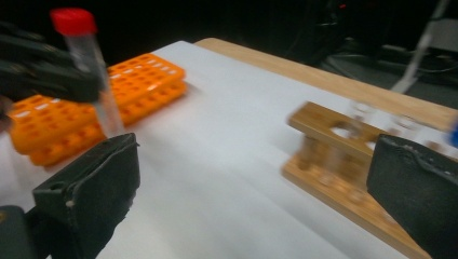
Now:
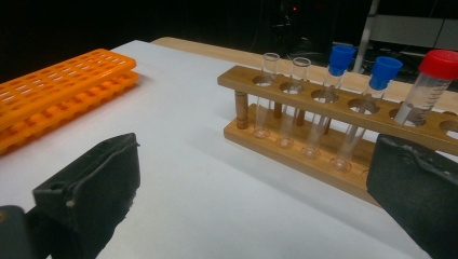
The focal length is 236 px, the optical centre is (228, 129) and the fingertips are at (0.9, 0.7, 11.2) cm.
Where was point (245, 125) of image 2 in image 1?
[308, 167]
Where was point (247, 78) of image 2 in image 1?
[323, 122]
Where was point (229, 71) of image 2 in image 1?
[302, 110]
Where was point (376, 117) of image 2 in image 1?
out of view
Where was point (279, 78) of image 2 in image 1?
[365, 128]
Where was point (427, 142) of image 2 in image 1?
out of view
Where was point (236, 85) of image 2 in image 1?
[308, 130]
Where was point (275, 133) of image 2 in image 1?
[347, 183]
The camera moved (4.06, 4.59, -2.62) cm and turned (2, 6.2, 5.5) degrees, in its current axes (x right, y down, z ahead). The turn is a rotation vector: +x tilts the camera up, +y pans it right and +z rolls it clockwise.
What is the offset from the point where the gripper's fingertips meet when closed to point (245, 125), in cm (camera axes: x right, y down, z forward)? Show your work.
In image 1: (308, 167)
Lens distortion: small
With the camera's turn undone = (308, 167) rotated by (-2, -6.2, -5.5) degrees = (284, 168)
Parallax in y = 168 - 125 = 43 px
Pixels from centre = 168 - 129 = 39 px
Depth = (focal length * move down - pixels from centre * move ahead) / parallax = (236 * 4.59 - 39 * (-2.62)) / 43 = (1083.24 - (-102.18)) / 43 = 1185.42 / 43 = 27.6 cm
Right of the camera = (x - centre x) * depth / focal length = (245 - 228) * 27.6 / 236 = 2.0 cm
Down from the camera = (y - centre y) * depth / focal length = (125 - 129) * 27.6 / 236 = -0.5 cm
From the fingertips = (right, down, depth) - fingertips = (2.0, -0.5, 27.6) - (0.9, 0.7, 11.2) = (1.1, -1.2, 16.4) cm
Between the fingers? no
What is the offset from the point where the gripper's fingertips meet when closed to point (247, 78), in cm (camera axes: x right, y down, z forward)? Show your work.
In image 1: (323, 122)
Lens distortion: small
With the camera's turn undone = (323, 122) rotated by (-2, -6.2, -5.5) degrees = (294, 123)
Parallax in x = 294 - 247 = 47 px
Pixels from centre = 294 - 228 = 66 px
Depth = (focal length * move right - pixels from centre * move ahead) / parallax = (236 * 4.06 - 66 * (-2.62)) / 47 = (958.16 - (-172.92)) / 47 = 1131.08 / 47 = 24.1 cm
Right of the camera = (x - centre x) * depth / focal length = (247 - 228) * 24.1 / 236 = 1.9 cm
Down from the camera = (y - centre y) * depth / focal length = (78 - 129) * 24.1 / 236 = -5.2 cm
From the fingertips = (right, down, depth) - fingertips = (1.9, -5.2, 24.1) - (0.9, 0.7, 11.2) = (1.0, -5.9, 12.9) cm
Between the fingers? no
